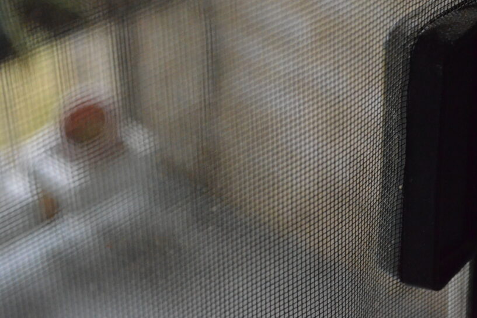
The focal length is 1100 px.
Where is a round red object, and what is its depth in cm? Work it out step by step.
Position in the image: (84, 123)
Edges: (66, 137), (103, 109)
Apparent size = sqrt((103 - 66)**2 + (137 - 109)**2) = 46 px
Physical size ~ 11.0 cm
Depth = focal length * physical size / apparent size = 1100 * 11.0 / 46 = 263.0 cm
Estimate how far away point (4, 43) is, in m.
2.43
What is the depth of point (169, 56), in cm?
270.6
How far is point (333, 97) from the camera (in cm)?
316.2
